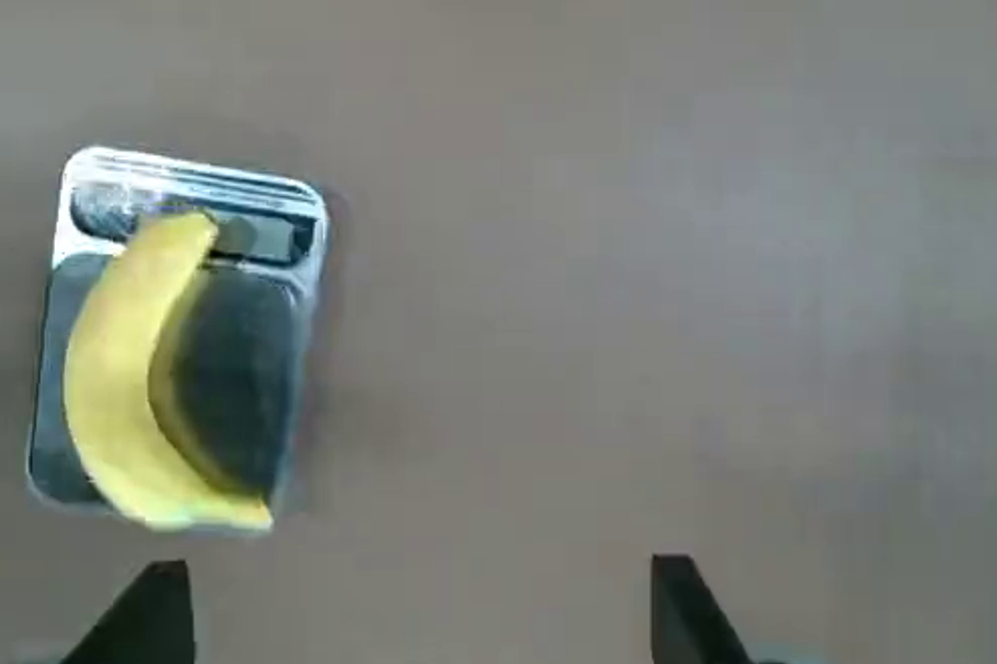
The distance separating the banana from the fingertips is 293 mm.
